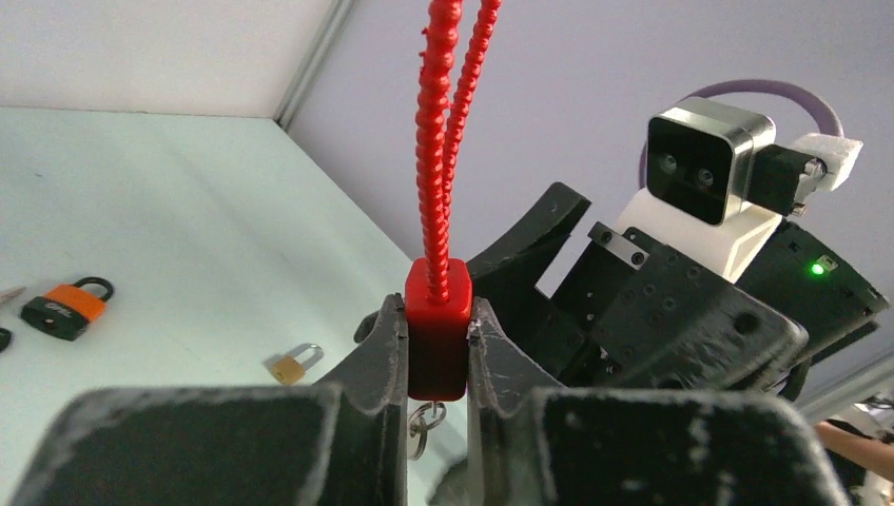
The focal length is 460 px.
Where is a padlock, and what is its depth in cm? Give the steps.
Position in the image: (60, 313)
Opposite edges: (41, 330), (94, 277)
Size in the image = sqrt((94 - 41)^2 + (330 - 277)^2) = 75 px
True size ≈ 6.7 cm
Distance = focal length * true size / size in the image = 460 * 6.7 / 75 = 41.1 cm
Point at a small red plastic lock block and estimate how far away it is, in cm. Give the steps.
Position in the image: (435, 318)
Opposite edges: (408, 329), (468, 329)
Size in the image = 468 - 408 = 60 px
True size ≈ 1.5 cm
Distance = focal length * true size / size in the image = 460 * 1.5 / 60 = 11.5 cm
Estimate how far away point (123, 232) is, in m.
0.51
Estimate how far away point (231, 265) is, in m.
0.57
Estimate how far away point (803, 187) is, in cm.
16.7
